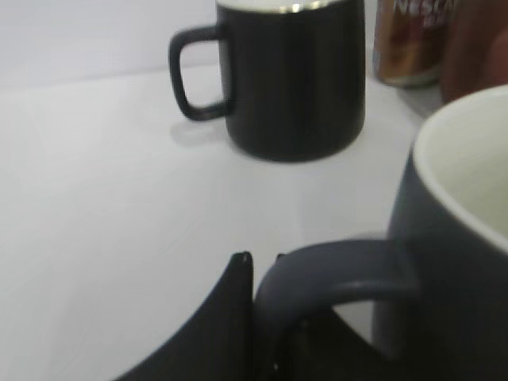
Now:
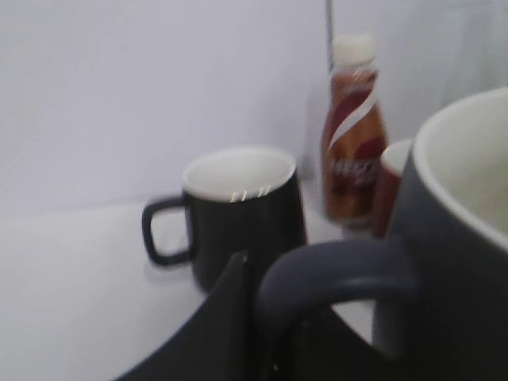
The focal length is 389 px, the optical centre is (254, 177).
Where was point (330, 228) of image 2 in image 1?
[382, 92]
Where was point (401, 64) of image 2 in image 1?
out of view
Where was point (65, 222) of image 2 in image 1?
[76, 97]
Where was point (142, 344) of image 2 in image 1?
[178, 199]
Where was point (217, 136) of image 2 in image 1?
out of view
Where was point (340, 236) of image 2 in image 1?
[396, 97]
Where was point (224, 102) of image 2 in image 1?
out of view
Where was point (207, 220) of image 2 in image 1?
[250, 49]
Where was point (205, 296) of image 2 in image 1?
[244, 155]
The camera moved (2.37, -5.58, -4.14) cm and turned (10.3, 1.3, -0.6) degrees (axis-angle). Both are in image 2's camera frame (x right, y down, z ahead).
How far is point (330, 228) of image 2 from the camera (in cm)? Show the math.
In image 1: (382, 92)
Lens distortion: small
With the camera's turn undone = (382, 92) rotated by (-10.3, -1.3, 0.6) degrees = (370, 165)
Disparity in y = 165 - 228 = -63 px
Pixels from centre = 165 - 177 = -12 px
Depth = (focal length * move down - pixels from centre * move ahead) / disparity = (389 * (-5.58) - (-12) * (-4.14)) / (-63) = (-2170.62 - 49.68) / (-63) = -2220.3 / (-63) = 35.2 cm
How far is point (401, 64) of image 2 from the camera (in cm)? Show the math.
In image 1: out of view, so can't triangulate
Depth ~ 40.5 cm
